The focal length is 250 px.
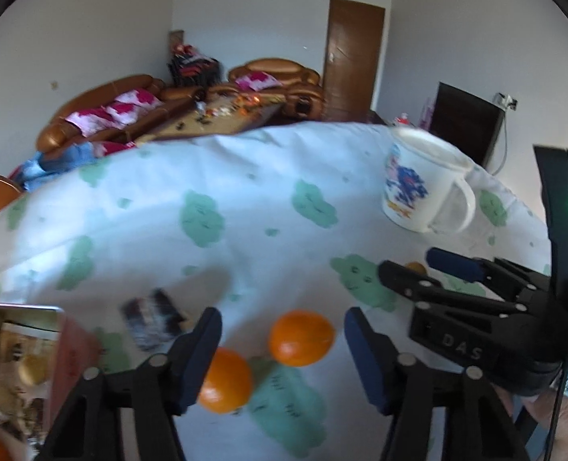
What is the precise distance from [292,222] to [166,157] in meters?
0.156

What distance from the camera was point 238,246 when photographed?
8.69 inches

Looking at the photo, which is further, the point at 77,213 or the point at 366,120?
the point at 366,120

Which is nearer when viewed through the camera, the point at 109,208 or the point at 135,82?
the point at 109,208

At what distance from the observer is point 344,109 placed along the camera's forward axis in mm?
3777

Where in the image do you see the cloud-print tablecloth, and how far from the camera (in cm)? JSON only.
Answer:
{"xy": [249, 200], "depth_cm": 26.2}

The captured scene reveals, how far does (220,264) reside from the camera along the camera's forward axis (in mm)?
204

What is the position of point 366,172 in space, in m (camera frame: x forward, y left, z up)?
(0.304, -0.109, 0.078)

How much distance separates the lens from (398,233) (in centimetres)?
25.1

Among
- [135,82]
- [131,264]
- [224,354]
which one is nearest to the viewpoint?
[224,354]

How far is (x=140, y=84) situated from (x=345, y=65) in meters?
3.097

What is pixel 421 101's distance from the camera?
2259mm

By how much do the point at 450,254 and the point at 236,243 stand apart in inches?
7.41

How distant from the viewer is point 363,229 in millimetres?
250

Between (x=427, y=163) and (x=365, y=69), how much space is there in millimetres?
4248

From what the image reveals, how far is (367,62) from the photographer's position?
319.6cm

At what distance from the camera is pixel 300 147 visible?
285 millimetres

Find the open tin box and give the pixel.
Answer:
(15, 356)

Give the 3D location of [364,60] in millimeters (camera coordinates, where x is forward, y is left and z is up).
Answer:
(3177, -1318, 2851)
